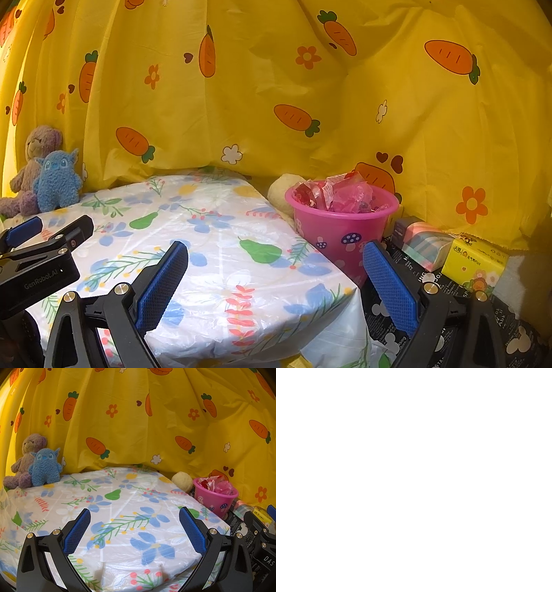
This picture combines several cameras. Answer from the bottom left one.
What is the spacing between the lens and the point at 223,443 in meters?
0.49

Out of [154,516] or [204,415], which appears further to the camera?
[204,415]

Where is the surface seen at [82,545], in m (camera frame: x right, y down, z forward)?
(-0.123, 0.145, 0.187)

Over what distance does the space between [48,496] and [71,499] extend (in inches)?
4.79

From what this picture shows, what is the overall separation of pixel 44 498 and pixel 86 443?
1.190ft

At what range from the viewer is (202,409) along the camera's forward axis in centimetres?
51.4

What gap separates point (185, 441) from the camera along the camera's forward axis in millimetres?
641

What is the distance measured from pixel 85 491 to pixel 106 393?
1.754ft

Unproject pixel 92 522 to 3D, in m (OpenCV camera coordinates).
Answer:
(-0.121, 0.116, 0.261)

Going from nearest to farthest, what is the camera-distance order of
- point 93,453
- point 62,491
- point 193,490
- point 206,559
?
1. point 206,559
2. point 62,491
3. point 93,453
4. point 193,490

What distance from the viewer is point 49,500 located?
308 millimetres

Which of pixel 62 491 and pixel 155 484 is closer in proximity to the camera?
pixel 62 491

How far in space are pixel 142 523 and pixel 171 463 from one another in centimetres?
47.6

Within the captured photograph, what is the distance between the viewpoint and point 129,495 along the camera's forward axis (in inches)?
16.47

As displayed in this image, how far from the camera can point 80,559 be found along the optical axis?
0.15 m

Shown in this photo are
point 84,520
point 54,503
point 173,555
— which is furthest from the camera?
point 54,503

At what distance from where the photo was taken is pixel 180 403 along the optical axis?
50.8 centimetres

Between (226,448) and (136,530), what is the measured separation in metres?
0.66

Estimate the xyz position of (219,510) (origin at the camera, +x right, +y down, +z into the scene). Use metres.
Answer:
(0.322, 0.118, 0.330)

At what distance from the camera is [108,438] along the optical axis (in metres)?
0.56

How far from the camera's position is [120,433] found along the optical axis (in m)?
0.53

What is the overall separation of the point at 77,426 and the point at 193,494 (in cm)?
77.0

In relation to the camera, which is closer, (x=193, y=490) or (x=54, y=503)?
(x=54, y=503)
